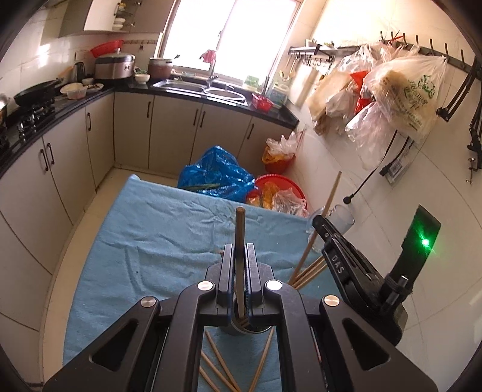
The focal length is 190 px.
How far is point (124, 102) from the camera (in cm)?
105.2
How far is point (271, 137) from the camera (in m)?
1.356
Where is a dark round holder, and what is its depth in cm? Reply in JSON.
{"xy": [256, 330], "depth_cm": 24.3}
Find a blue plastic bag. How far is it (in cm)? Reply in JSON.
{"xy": [217, 175], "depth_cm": 86.1}
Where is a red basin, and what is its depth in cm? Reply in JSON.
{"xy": [280, 187], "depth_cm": 100.2}
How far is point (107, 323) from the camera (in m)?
0.222
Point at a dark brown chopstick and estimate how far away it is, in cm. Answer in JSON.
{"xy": [240, 223], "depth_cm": 13.1}
